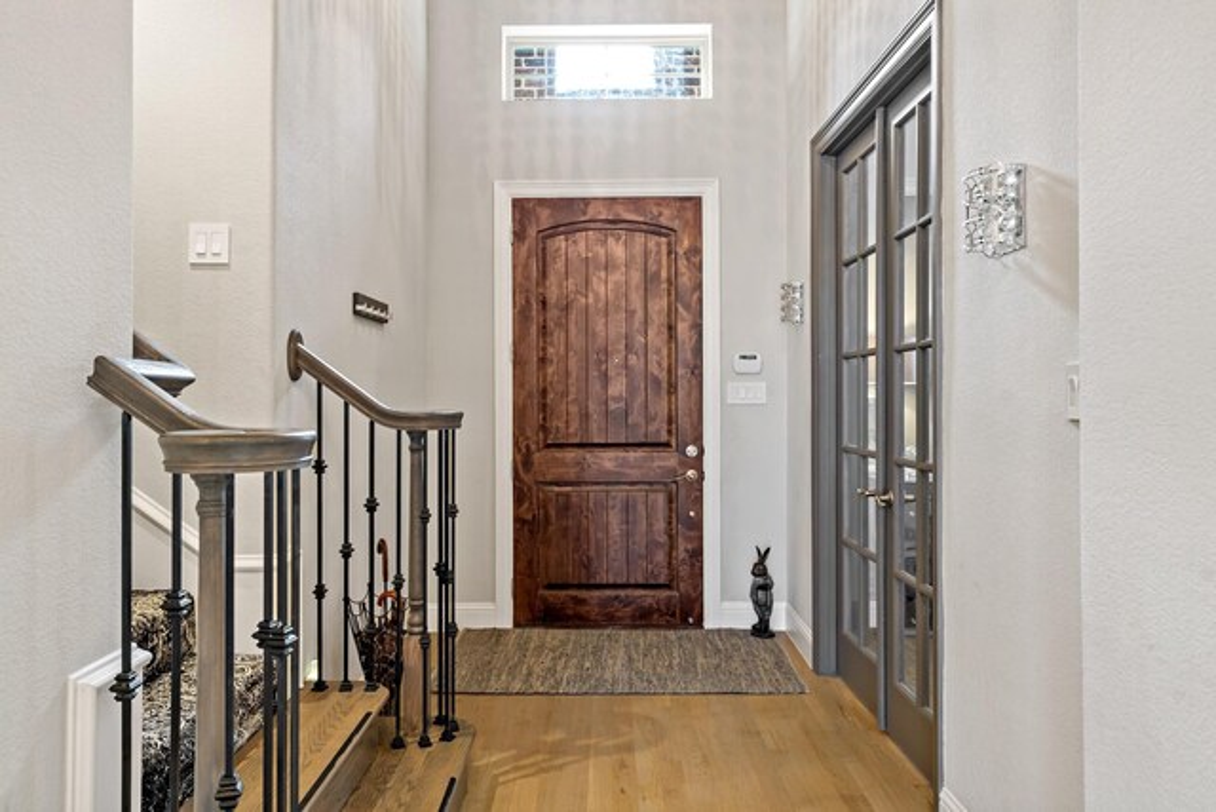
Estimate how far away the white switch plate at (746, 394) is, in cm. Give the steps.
Edge pixels: (725, 393), (767, 393)
Real size ≈ 21.1 cm
Size in the image = 767 - 725 = 42 px
Focal length ≈ 900 px
Depth = focal length * real size / size in the image = 900 * 21.1 / 42 = 452.1 cm
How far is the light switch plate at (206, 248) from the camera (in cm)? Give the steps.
Edge pixels: (208, 222), (208, 267)
Real size ≈ 12.8 cm
Size in the image = 267 - 222 = 45 px
Depth = focal length * real size / size in the image = 900 * 12.8 / 45 = 256.0 cm
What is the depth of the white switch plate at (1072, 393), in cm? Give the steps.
Edge pixels: (1072, 363), (1073, 423)
Real size ≈ 12.0 cm
Size in the image = sqrt((1073 - 1072)^2 + (423 - 363)^2) = 60 px
Depth = focal length * real size / size in the image = 900 * 12.0 / 60 = 180.0 cm
